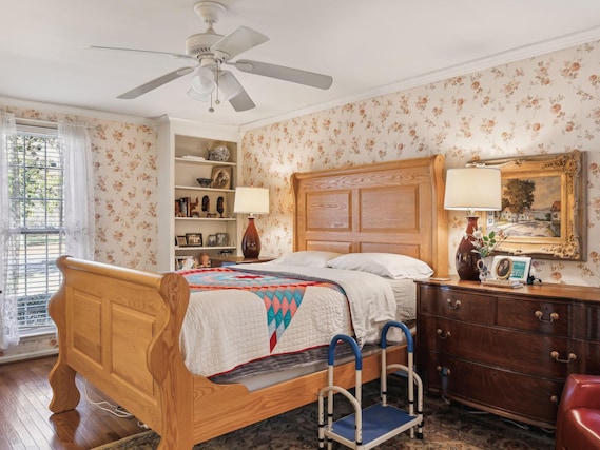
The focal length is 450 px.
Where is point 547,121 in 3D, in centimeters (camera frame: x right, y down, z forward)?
(162, -68, 295)

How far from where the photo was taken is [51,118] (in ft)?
15.0

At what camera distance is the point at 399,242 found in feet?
12.2

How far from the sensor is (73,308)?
9.86ft

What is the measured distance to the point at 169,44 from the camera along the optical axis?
2972mm

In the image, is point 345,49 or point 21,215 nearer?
point 345,49

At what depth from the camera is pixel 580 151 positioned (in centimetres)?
280

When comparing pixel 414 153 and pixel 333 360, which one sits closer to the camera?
pixel 333 360

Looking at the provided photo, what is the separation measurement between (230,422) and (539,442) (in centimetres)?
175

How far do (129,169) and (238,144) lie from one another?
1.32m

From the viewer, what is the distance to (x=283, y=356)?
2446 mm

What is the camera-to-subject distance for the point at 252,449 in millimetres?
2506

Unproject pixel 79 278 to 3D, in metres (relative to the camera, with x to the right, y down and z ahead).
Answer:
(-1.41, 0.34, 2.91)

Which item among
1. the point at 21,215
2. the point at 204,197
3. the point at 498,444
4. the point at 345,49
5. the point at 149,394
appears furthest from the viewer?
the point at 204,197

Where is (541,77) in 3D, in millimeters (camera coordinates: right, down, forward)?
(1599, -977, 2991)

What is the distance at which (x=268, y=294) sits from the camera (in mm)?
2457

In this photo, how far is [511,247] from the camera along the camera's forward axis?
3.09 m

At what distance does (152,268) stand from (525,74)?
4210 millimetres

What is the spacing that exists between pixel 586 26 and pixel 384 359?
236 cm

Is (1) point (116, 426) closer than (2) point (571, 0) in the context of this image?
No

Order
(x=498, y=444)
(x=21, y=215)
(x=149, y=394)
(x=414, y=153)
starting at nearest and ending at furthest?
1. (x=149, y=394)
2. (x=498, y=444)
3. (x=414, y=153)
4. (x=21, y=215)

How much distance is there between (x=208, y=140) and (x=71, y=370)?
10.8 feet

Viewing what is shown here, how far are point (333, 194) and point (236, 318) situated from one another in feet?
7.49
